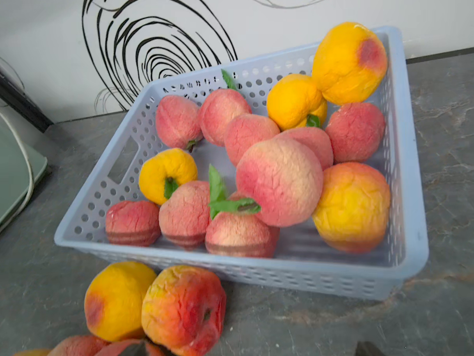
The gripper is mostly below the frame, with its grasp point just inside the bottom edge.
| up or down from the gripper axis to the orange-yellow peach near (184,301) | Down. |
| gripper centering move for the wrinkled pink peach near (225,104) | 0.034 m left, 0.046 m up. |
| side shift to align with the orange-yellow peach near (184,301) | 0.053 m left. |
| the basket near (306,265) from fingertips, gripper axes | 0.036 m right, 0.023 m down, 0.075 m forward. |
